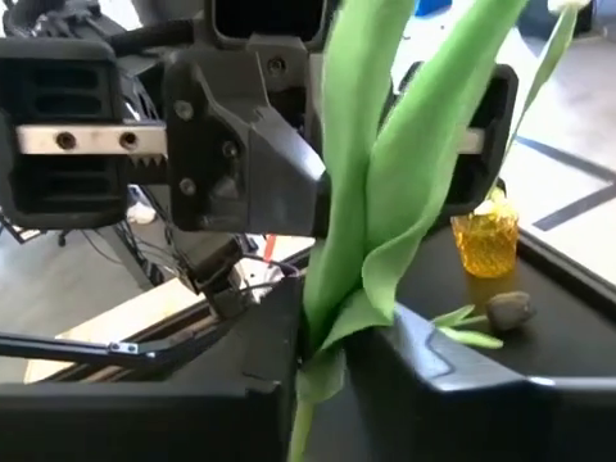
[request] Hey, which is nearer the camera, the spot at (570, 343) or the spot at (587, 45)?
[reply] spot at (570, 343)
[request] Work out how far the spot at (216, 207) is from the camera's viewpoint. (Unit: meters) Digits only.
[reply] 0.136
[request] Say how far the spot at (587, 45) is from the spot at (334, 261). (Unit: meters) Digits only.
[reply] 3.448
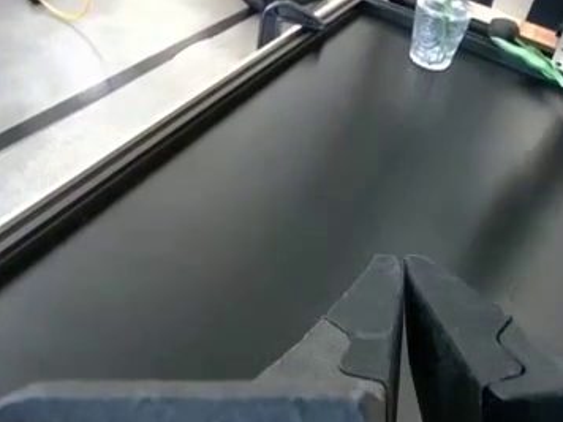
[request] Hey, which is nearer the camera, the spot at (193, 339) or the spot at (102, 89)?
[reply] spot at (193, 339)
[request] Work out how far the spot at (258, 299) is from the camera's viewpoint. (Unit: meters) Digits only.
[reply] 0.375
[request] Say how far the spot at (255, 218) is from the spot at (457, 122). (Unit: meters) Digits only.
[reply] 0.268
